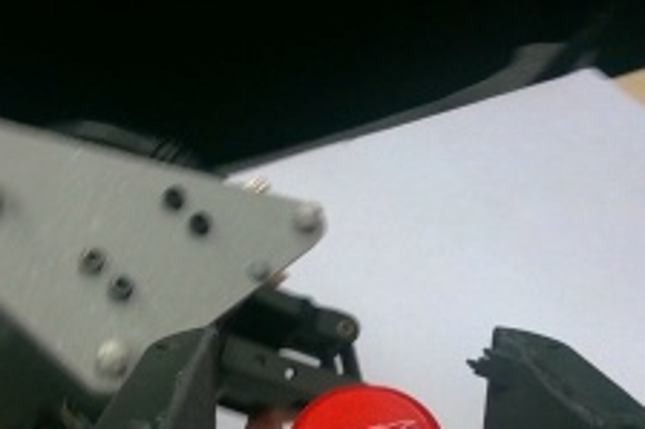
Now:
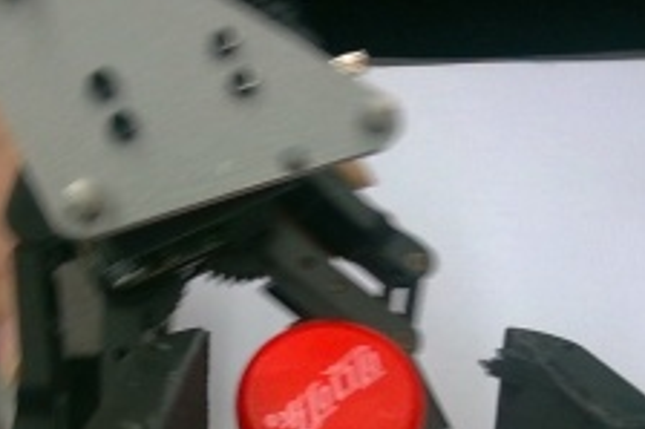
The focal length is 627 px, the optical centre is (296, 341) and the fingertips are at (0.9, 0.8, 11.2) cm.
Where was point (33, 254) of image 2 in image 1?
out of view
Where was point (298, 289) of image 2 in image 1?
[257, 386]
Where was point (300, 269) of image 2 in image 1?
[258, 366]
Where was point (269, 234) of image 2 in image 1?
[219, 347]
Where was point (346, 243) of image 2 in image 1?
[280, 333]
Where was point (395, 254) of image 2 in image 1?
[327, 328]
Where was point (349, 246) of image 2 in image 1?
[283, 335]
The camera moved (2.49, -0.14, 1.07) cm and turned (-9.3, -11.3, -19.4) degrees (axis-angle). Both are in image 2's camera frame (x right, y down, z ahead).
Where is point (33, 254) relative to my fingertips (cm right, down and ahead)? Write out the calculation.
Match in image 1: out of view, so can't triangulate
Estimated depth ≈ 15.3 cm
Right of the camera = (x − centre x) × depth / focal length = (33 − 296) × 15.3 / 627 = -6.4 cm
Down from the camera = (y − centre y) × depth / focal length = (254 − 341) × 15.3 / 627 = -2.1 cm
Offset = (right, down, depth) − fingertips = (-6.4, -2.1, 15.3) − (0.9, 0.8, 11.2) = (-7.3, -2.9, 4.1) cm
Is that point where the fingertips would close? no
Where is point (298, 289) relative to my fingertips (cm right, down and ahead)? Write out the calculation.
Match in image 1: (257, 386)
Lens distortion: small
With the camera's turn undone = (257, 386) rotated by (9.3, 11.3, 19.4) degrees = (384, 291)
Shift in x = 384 − 298 = 86 px
Pixels from centre = 384 − 296 = 88 px
Depth = (focal length × move right − pixels from centre × move ahead) / shift = (627 × 2.49 − 88 × 1.07) / 86 = (1561.23 − 94.16) / 86 = 1467.07 / 86 = 17.1 cm
Right of the camera = (x − centre x) × depth / focal length = (298 − 296) × 17.1 / 627 = 0.1 cm
Down from the camera = (y − centre y) × depth / focal length = (289 − 341) × 17.1 / 627 = -1.4 cm
Offset = (right, down, depth) − fingertips = (0.1, -1.4, 17.1) − (0.9, 0.8, 11.2) = (-0.8, -2.2, 5.9) cm
Is that point where the fingertips would close? no
